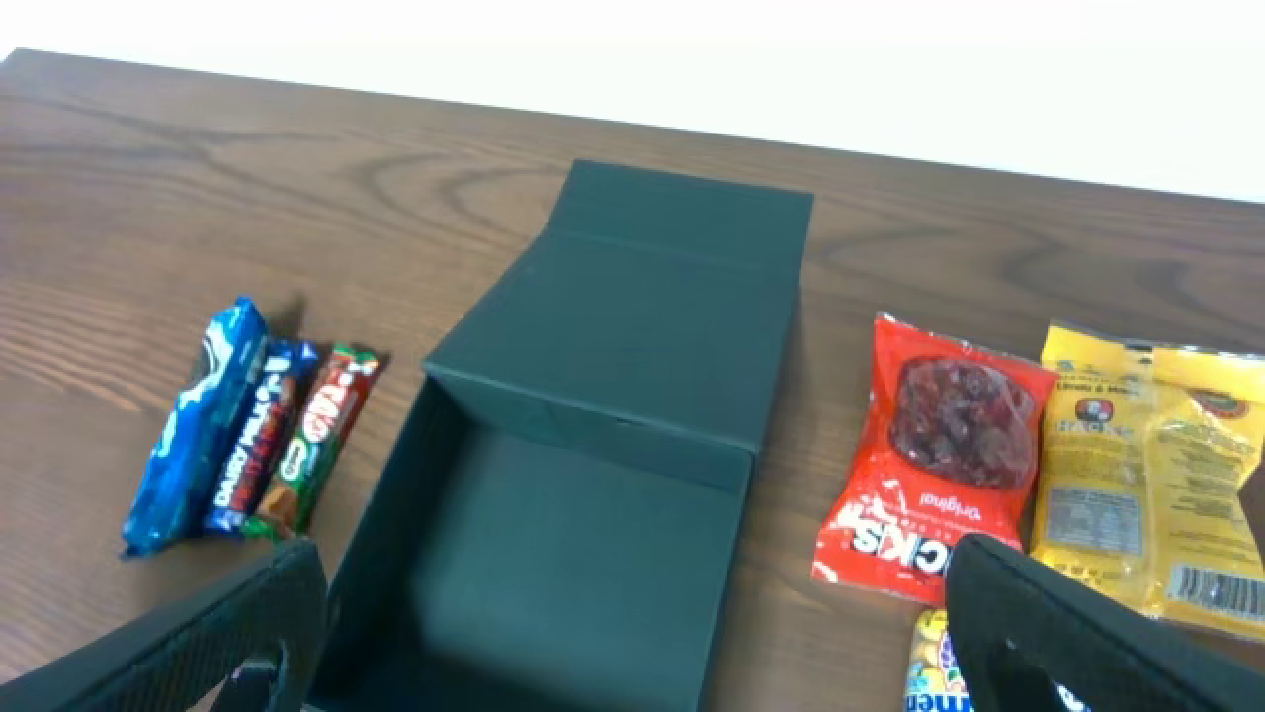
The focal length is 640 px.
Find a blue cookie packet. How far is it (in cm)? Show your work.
Pixel: (208, 414)
Endpoints: (147, 555), (252, 305)
Span in the image = √((252 − 147)² + (555 − 305)²) = 271 px
Physical span ≈ 17.3 cm
Depth = focal length × physical span ÷ span in the image = 640 × 17.3 ÷ 271 = 40.9 cm
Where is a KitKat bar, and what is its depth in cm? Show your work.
Pixel: (344, 378)
Endpoints: (271, 536), (360, 353)
Span in the image = √((360 − 271)² + (536 − 353)²) = 203 px
Physical span ≈ 13.4 cm
Depth = focal length × physical span ÷ span in the image = 640 × 13.4 ÷ 203 = 42.2 cm
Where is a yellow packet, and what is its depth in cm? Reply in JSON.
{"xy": [1153, 432], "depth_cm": 35.5}
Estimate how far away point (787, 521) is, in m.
0.39
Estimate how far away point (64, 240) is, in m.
0.57
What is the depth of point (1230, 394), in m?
0.36
